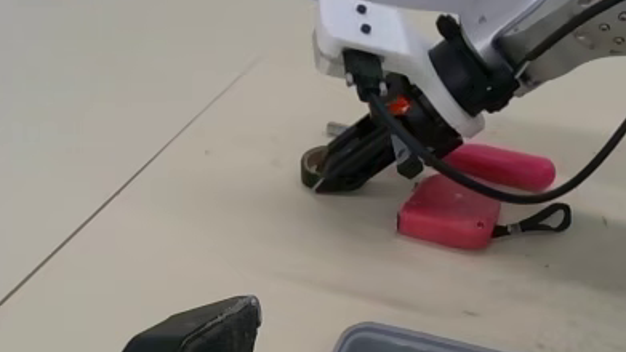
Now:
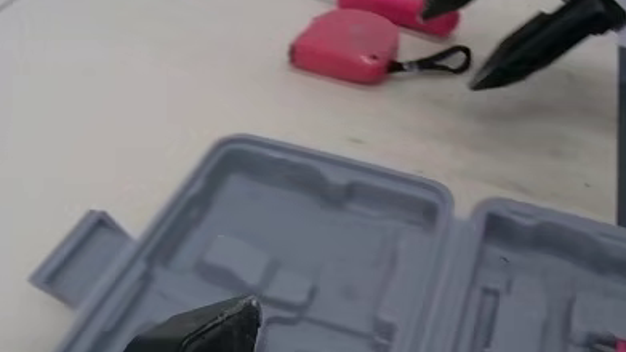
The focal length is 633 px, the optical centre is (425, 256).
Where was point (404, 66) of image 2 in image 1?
[508, 229]
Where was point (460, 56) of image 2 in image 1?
[559, 214]
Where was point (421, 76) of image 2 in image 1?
[525, 236]
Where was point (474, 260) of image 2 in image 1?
out of view
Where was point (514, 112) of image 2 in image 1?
[622, 273]
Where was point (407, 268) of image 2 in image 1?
out of view
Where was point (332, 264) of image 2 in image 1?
out of view
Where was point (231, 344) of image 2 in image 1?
on the gripper
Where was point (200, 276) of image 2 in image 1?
out of view
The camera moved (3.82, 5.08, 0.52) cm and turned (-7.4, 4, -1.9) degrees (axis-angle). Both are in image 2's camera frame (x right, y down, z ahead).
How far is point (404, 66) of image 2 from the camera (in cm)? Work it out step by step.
In image 1: (508, 229)
Lens distortion: small
Corrected for the turn = (508, 229) rotated by (7.4, -4, 1.9) degrees = (466, 149)
Parallax in y = 149 - 66 = 83 px
Pixels from centre = 149 - 256 = -107 px
Depth = (focal length * move down - pixels from centre * move ahead) / parallax = (633 * 5.08 - (-107) * 0.52) / 83 = (3215.64 - (-55.64)) / 83 = 3271.28 / 83 = 39.4 cm
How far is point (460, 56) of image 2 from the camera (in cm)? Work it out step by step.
In image 1: (559, 214)
Lens distortion: small
Corrected for the turn = (559, 214) rotated by (7.4, -4, 1.9) degrees = (518, 136)
Parallax in y = 136 - 56 = 80 px
Pixels from centre = 136 - 256 = -120 px
Depth = (focal length * move down - pixels from centre * move ahead) / parallax = (633 * 5.08 - (-120) * 0.52) / 80 = (3215.64 - (-62.4)) / 80 = 3278.04 / 80 = 41.0 cm
